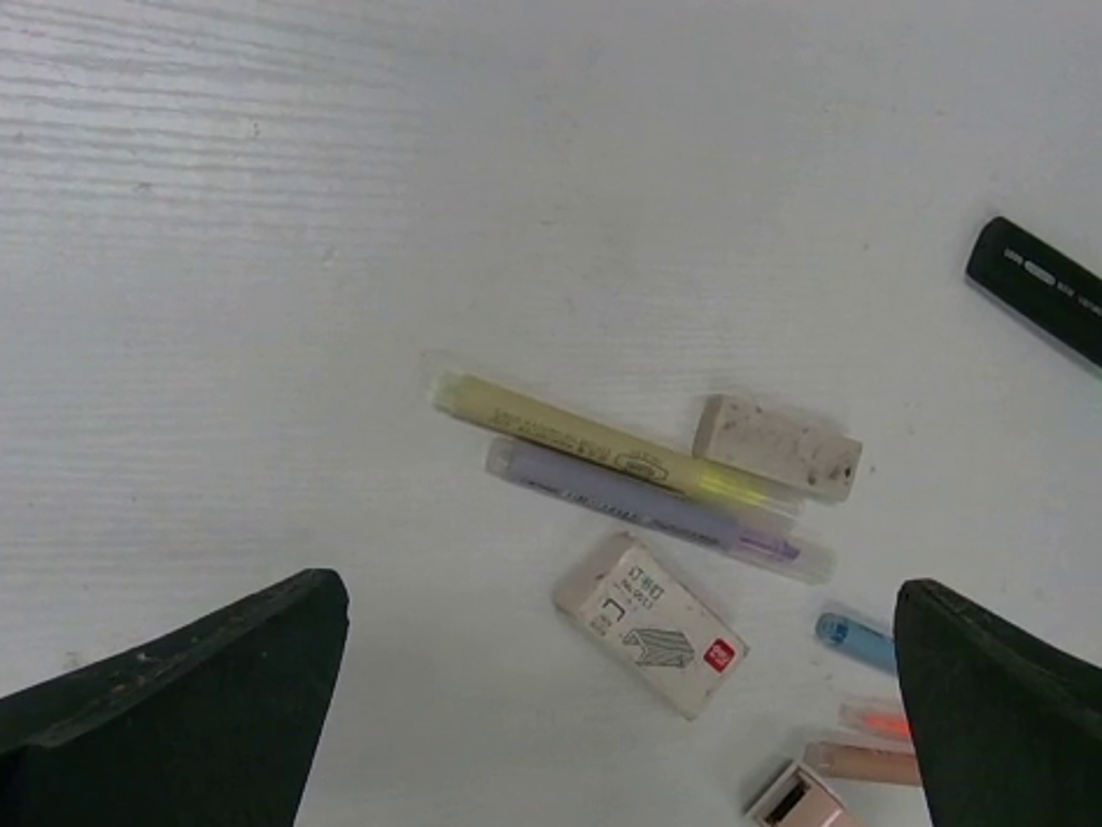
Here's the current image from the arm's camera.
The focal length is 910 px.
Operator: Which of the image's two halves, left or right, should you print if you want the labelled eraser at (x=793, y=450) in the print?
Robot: right
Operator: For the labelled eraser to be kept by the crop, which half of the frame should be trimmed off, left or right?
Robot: left
